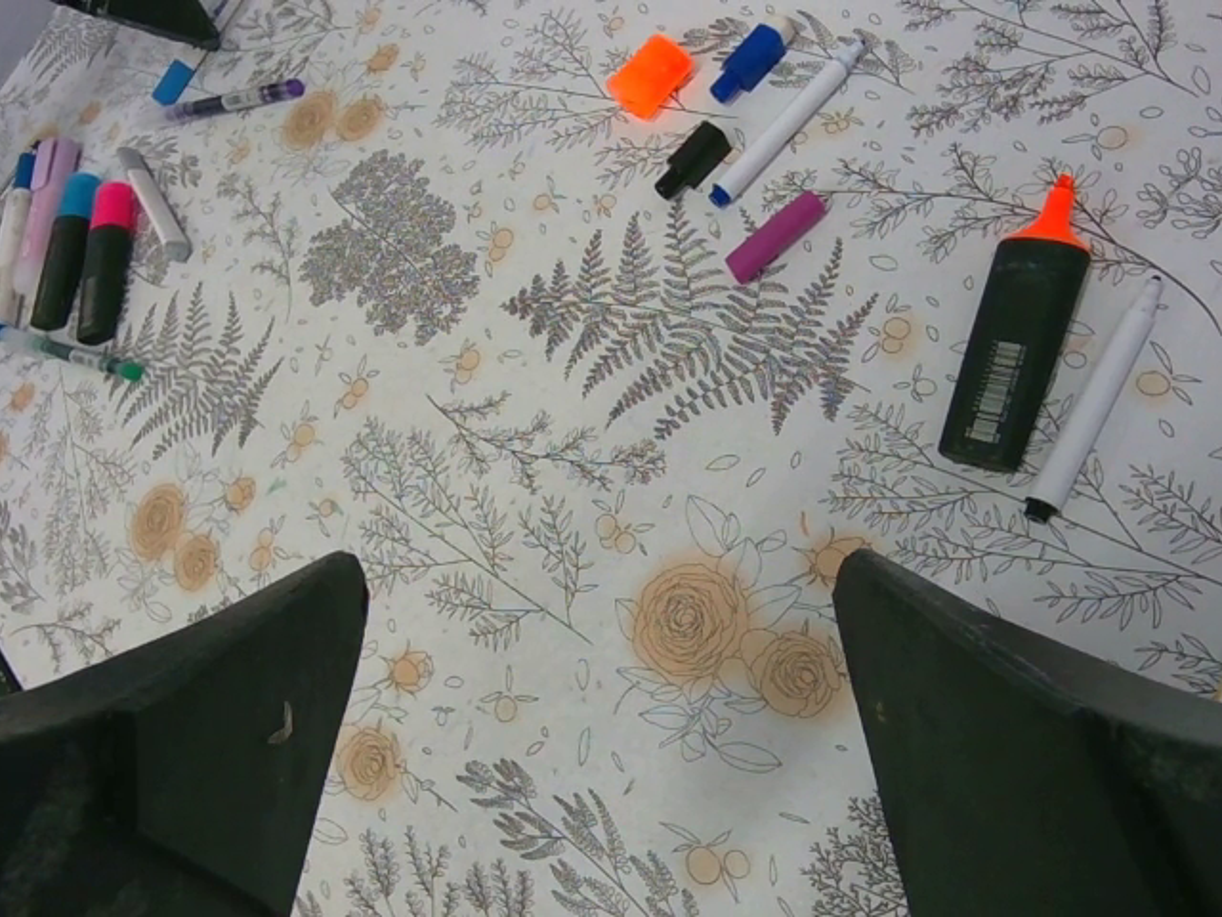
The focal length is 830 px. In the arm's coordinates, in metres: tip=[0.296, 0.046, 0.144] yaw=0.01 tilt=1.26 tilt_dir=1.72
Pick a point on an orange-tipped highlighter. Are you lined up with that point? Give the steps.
Orange-tipped highlighter: at (1043, 256)
Going straight down, the gripper lands at: (782, 659)
Error right in the picture: about 0.096 m
Error up in the picture: about 0.116 m
Picture right, in the arm's axes = (cos(yaw), sin(yaw)) = (cos(0.01), sin(0.01)) = (1.000, 0.010)
Picture up, in the arm's axes = (-sin(yaw), cos(yaw)) = (-0.010, 1.000)
Move = error right * picture right + error up * picture up = 0.096 * (1.000, 0.010) + 0.116 * (-0.010, 1.000) = (0.095, 0.117) m
Target = tip + move = (0.296, 0.046) + (0.095, 0.117) = (0.391, 0.163) m
Length of the move = sqrt(0.095^2 + 0.117^2) = 0.151 m
Lined up (within 0.02 m)? 0.151 >= 0.02, so no
